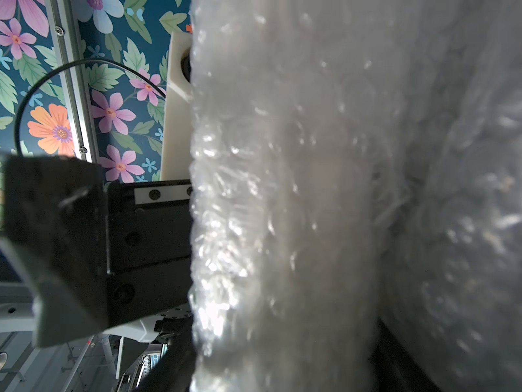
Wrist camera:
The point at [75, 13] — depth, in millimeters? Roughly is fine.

459 mm.

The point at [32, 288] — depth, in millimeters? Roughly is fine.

75 mm.

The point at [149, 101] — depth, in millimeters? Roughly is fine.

547 mm.

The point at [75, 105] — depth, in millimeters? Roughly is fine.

506 mm.

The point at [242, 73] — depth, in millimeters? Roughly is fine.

57 mm.

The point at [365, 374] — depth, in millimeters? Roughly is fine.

70 mm.

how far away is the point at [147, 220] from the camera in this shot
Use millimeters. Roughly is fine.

105 mm.

